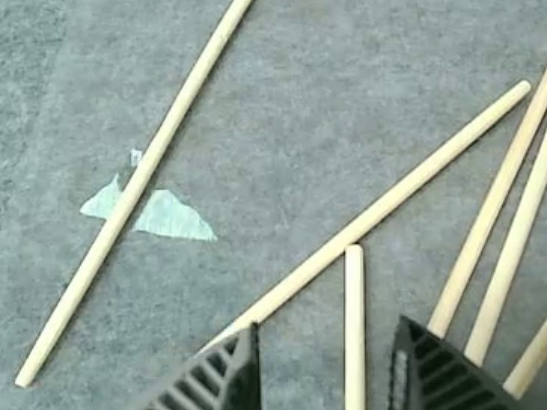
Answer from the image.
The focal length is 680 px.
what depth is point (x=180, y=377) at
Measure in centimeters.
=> 11.1 cm
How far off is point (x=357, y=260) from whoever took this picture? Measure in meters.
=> 0.209 m
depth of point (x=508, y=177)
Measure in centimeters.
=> 21.5 cm
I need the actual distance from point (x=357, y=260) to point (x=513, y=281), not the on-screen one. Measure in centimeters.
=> 4.7 cm
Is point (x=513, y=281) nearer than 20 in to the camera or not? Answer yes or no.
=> Yes
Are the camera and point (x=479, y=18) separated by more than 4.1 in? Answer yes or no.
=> Yes
